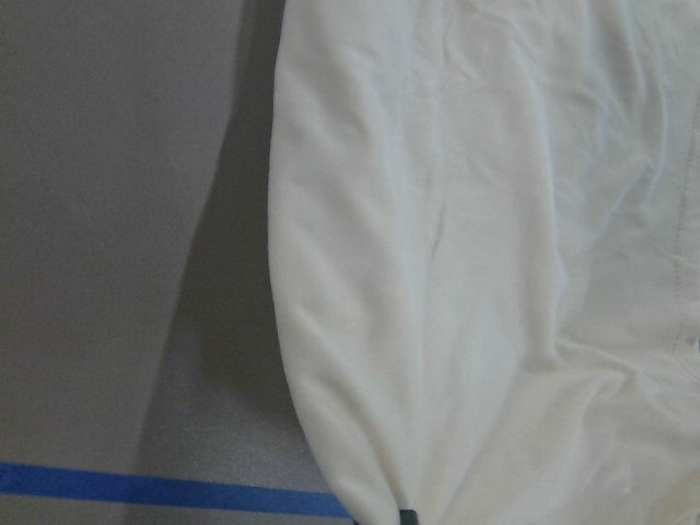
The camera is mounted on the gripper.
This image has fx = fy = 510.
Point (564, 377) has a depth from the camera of 251 mm.
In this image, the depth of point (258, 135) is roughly 185 mm.
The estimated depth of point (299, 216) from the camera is 164 mm.
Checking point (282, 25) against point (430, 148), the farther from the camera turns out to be point (430, 148).
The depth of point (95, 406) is 171 mm.
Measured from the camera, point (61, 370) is 165 mm away.
